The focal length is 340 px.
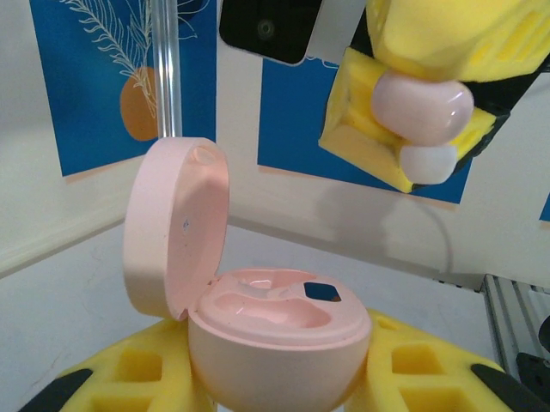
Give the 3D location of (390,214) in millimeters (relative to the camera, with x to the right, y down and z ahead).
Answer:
(230, 17, 676)

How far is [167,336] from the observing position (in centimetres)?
7.1

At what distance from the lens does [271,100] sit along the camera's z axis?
705mm

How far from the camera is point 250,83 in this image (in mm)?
712

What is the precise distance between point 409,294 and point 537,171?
0.292 meters

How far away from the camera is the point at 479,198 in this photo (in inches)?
23.59

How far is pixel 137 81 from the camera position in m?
0.718

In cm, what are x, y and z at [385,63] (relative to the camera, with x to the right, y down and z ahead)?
(2.3, -3.0, 7.0)

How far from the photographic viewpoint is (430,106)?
0.066 meters

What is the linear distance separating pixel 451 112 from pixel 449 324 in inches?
20.56

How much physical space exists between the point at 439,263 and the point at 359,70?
680mm

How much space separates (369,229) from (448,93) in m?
0.663

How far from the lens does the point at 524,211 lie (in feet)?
1.889

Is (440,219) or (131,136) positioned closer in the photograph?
(440,219)

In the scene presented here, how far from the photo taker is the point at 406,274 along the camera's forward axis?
0.615 meters

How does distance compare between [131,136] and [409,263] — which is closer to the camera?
[409,263]

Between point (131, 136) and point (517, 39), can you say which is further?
point (131, 136)

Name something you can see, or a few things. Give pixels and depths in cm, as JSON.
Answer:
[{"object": "open pink charging case", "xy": [275, 326], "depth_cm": 6.0}, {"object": "glossy pink earbud", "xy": [421, 103], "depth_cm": 6.6}]
